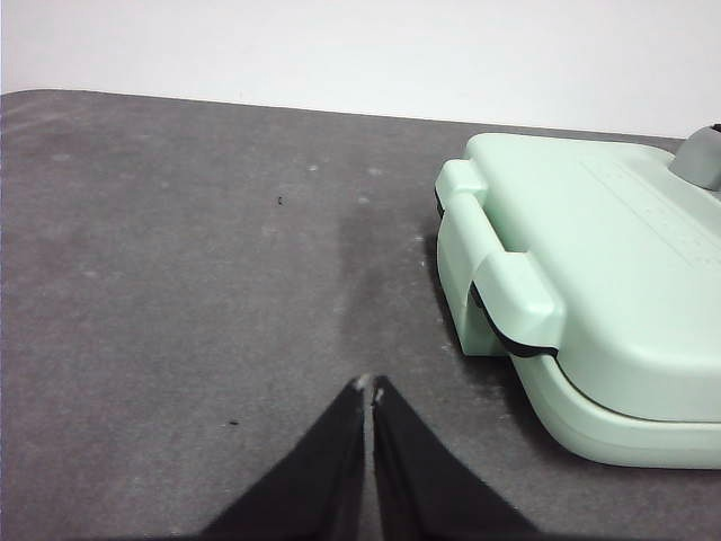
### What's the distance to the dark tabletop at [169, 283] from the camera position? (Unit: millimetres) Tell me briefly.
I'd estimate 338 millimeters.

### What's the distance to the griddle cover at [608, 259] from the camera position? (Unit: millimetres) Tell me briefly.
I'd estimate 242 millimeters.

### What's the distance to pixel [508, 74] from the camera position? (Unit: millimetres) Tell me briefly.
I'd estimate 681 millimeters.

